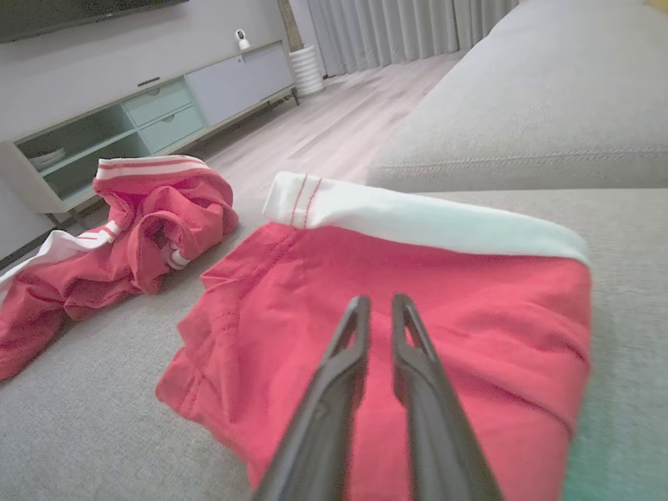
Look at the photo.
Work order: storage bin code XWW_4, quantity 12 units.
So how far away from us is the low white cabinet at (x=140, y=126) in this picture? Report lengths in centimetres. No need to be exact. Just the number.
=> 206
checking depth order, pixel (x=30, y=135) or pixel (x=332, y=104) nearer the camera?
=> pixel (x=30, y=135)
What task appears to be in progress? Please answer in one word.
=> Folding
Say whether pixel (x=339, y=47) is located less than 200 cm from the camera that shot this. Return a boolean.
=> false
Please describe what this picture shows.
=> The picture shows a gripper above red and white fabric items lying on a grey upholstered surface, with a low cabinet and grey curtains in the background of a room.
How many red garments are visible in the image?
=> Two red garments are visible in the image.
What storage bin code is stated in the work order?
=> The stated storage bin code is XWW_4.
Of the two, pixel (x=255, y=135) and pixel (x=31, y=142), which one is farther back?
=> pixel (x=255, y=135)
